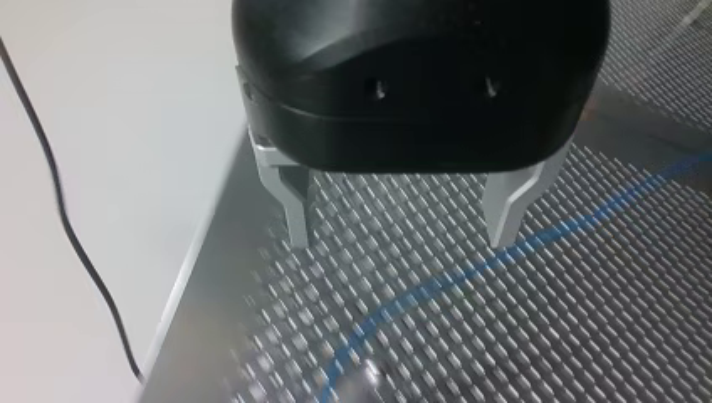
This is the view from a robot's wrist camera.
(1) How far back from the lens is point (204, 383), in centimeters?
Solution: 34.1 centimeters
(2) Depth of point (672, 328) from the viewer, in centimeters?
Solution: 48.7 centimeters
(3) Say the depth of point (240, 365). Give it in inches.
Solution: 13.9 inches
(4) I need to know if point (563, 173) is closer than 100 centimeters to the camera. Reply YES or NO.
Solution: YES
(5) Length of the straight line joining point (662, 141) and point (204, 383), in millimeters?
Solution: 605 millimeters
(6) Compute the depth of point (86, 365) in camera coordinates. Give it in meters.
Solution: 0.327 meters
